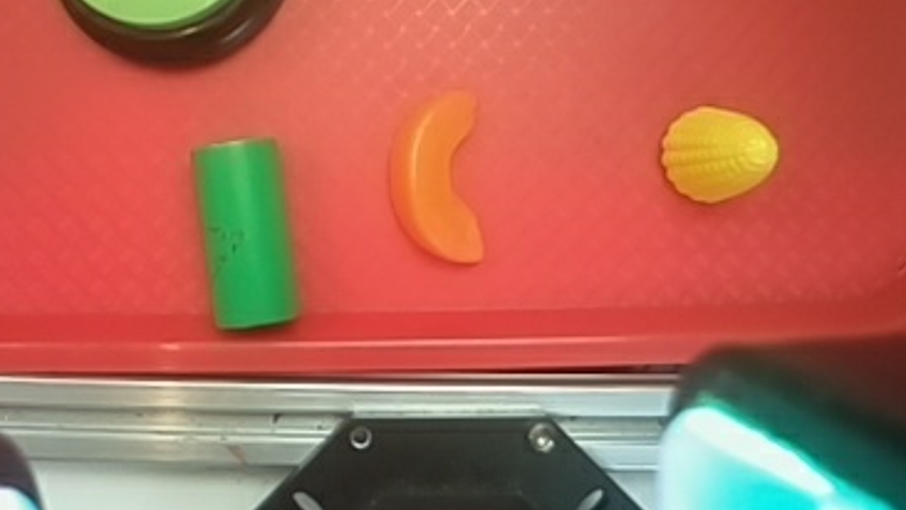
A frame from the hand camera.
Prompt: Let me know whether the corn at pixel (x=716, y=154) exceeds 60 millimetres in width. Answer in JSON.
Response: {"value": false}

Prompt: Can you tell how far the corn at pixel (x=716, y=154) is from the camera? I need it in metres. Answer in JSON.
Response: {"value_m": 0.27}

